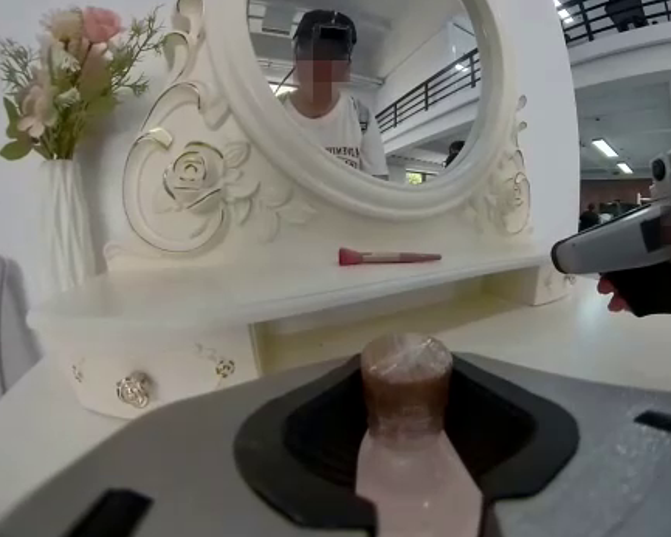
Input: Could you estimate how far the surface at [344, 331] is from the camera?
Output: about 30.6 centimetres
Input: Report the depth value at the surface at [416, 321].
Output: about 31.8 centimetres
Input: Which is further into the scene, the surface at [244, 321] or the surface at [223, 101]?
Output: the surface at [223, 101]
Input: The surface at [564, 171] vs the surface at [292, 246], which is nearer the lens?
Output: the surface at [292, 246]
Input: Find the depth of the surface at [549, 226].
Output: about 43.8 centimetres
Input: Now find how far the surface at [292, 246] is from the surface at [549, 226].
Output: about 62.4 centimetres
